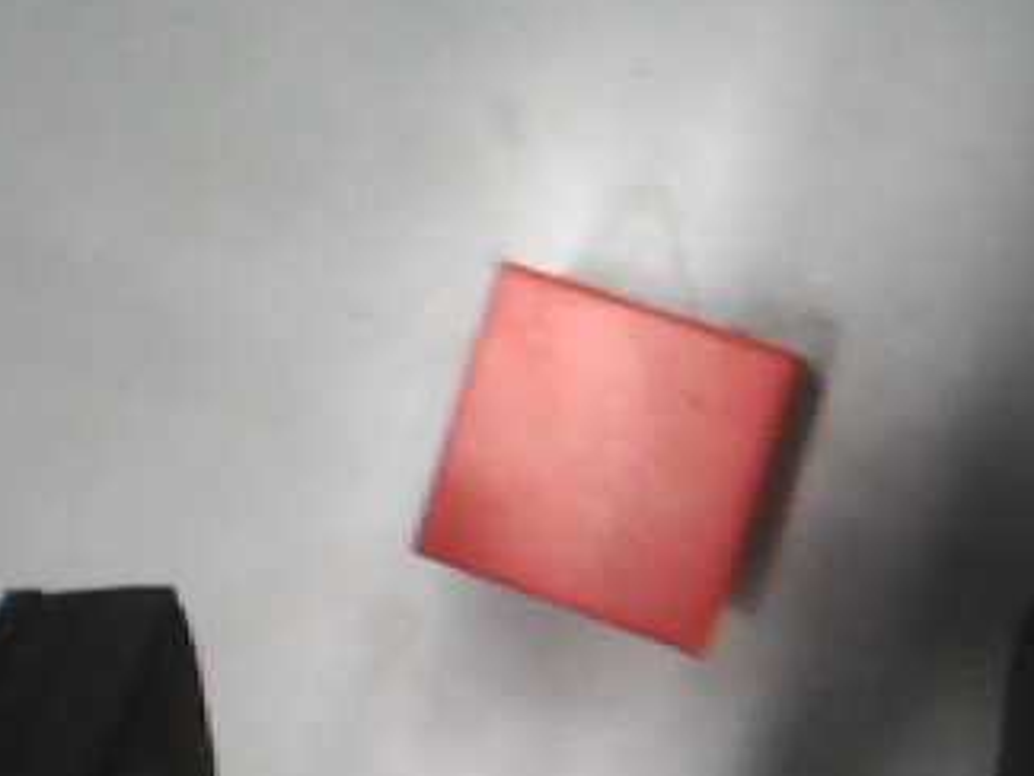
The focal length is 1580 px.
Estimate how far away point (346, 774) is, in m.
0.224
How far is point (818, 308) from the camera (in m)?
0.216
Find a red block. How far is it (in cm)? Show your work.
Location: (617, 426)
Edge pixels: (458, 406), (755, 505)
Span in pixels = sqrt((755 - 458)**2 + (505 - 406)**2) = 313 px
True span ~ 3.5 cm
Distance from the camera = focal length * true span / span in pixels = 1580 * 3.5 / 313 = 17.7 cm
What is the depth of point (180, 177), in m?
0.236
